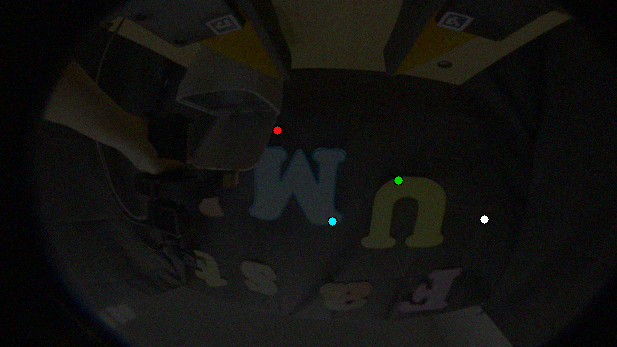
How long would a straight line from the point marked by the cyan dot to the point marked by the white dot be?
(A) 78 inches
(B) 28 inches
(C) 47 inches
B
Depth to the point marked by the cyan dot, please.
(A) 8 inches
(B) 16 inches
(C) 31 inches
C
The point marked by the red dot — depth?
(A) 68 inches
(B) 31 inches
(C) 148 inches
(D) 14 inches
B
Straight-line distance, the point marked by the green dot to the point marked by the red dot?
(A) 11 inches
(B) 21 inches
B
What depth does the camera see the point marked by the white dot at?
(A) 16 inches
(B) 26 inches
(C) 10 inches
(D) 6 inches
B
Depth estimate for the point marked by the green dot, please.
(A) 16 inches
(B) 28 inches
B
